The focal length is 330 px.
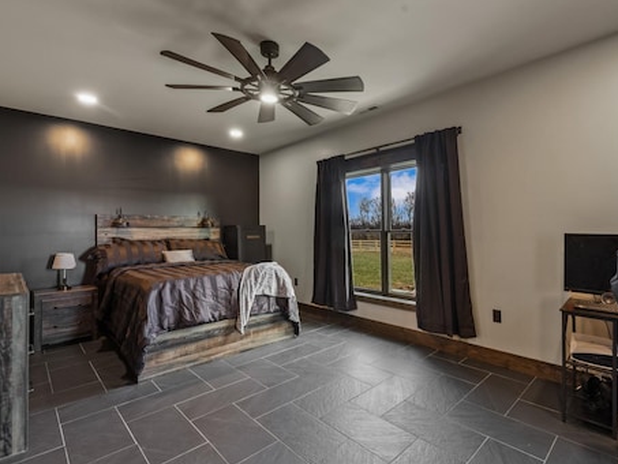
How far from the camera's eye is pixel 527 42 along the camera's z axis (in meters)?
2.39

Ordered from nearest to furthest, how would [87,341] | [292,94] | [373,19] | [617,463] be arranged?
[617,463]
[373,19]
[292,94]
[87,341]

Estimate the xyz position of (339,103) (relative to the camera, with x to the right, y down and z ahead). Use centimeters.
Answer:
(28, -106, 275)

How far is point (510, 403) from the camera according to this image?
219 centimetres

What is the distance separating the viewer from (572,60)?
2.44 metres

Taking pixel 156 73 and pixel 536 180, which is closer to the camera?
pixel 536 180

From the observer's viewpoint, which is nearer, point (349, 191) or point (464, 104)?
point (464, 104)

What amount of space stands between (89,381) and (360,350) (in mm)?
2426

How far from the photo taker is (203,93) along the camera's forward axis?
12.0ft

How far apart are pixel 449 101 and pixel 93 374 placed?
4242 mm

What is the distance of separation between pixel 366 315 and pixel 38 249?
4073 mm

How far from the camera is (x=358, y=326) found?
422cm

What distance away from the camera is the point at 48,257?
4.45 meters

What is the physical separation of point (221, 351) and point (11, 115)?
3.68 metres

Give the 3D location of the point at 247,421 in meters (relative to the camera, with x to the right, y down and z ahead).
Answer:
(-0.39, 1.27, 2.22)

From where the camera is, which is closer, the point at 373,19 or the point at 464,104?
the point at 373,19

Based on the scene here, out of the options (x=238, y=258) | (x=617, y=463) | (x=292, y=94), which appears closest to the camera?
(x=617, y=463)

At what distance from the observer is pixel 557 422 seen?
75.4 inches

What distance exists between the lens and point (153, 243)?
492cm

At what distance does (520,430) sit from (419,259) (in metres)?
1.83

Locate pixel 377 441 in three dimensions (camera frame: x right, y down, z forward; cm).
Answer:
(42, 126, 189)

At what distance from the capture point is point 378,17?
2.24 metres

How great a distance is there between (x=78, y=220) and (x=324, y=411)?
4110 millimetres
